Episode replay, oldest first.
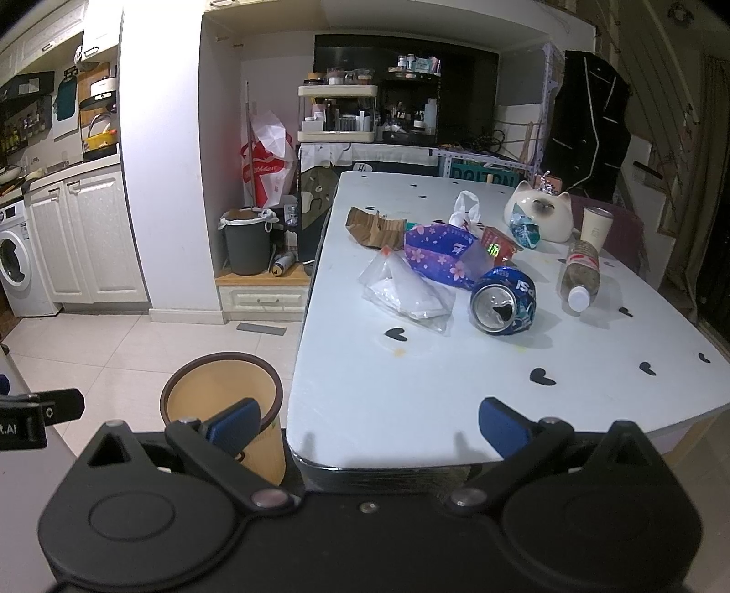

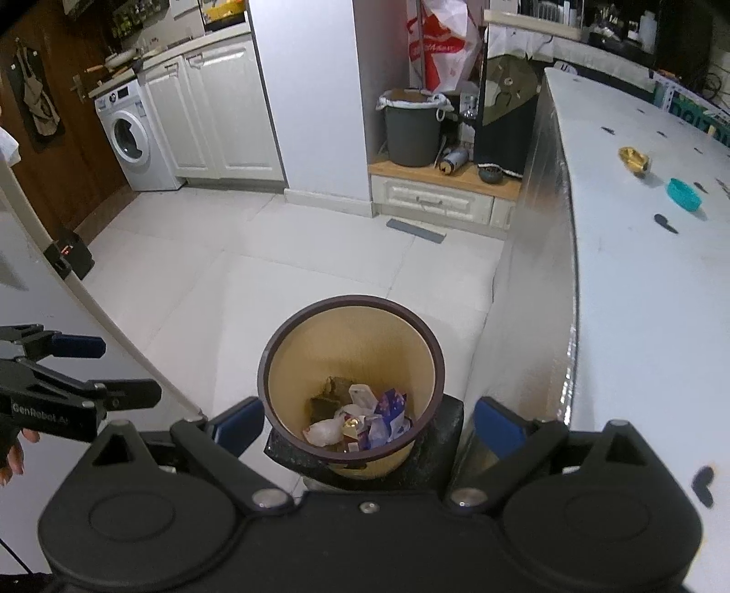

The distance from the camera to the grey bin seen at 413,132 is 1132mm.
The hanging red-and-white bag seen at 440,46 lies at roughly 959mm from the camera.
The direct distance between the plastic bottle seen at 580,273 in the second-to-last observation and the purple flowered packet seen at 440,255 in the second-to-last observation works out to 222mm.
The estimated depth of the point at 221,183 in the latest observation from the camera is 1770mm.
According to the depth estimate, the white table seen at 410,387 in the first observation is 315mm from the camera.
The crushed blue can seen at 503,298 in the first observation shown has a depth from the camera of 371mm.
